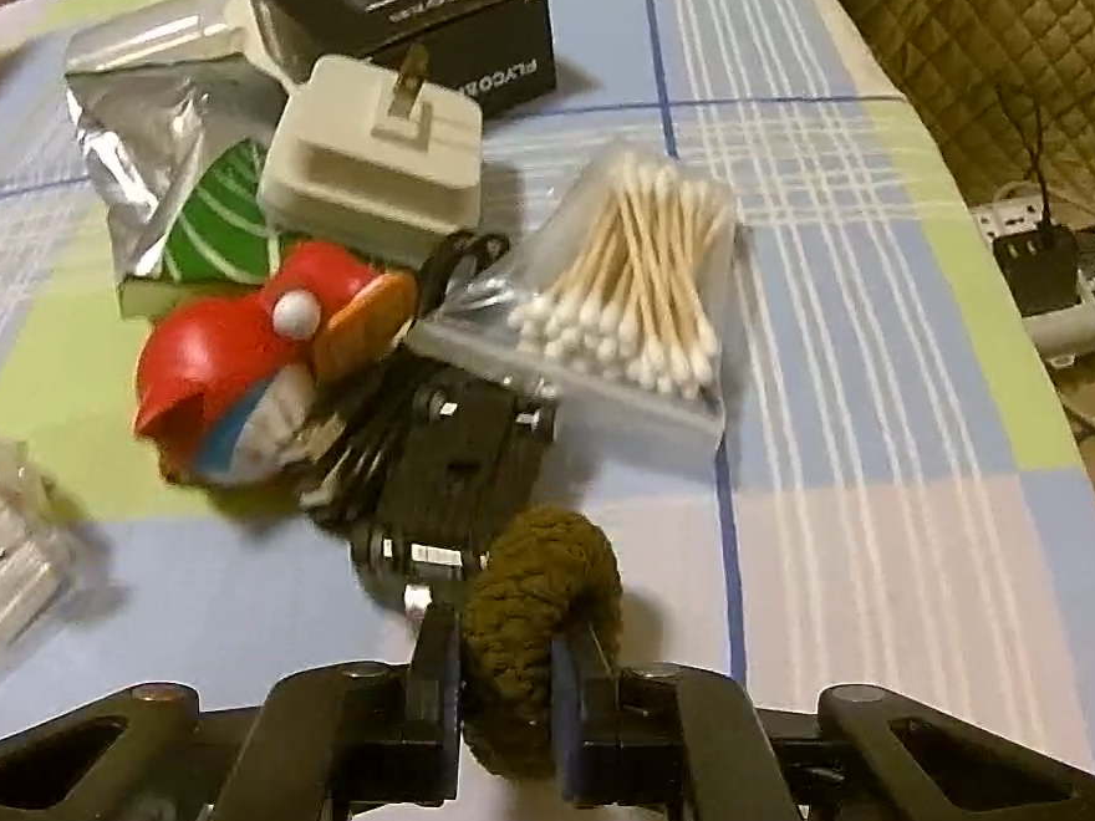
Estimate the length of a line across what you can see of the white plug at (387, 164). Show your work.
Physical size ≈ 6.2 cm
Edge pixels: (277, 129), (480, 194)
Size in the image = √((480 − 277)² + (194 − 129)²) = 213 px
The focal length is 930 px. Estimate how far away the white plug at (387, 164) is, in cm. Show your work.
Depth = focal length × physical size / size in the image = 930 × 6.2 / 213 = 27.1 cm
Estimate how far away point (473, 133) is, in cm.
27.8
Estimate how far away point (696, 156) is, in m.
0.300
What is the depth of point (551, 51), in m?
0.327
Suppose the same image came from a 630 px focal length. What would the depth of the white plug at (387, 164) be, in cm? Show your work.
Depth = focal length × physical size / size in the image = 630 × 6.2 / 213 = 18.3 cm
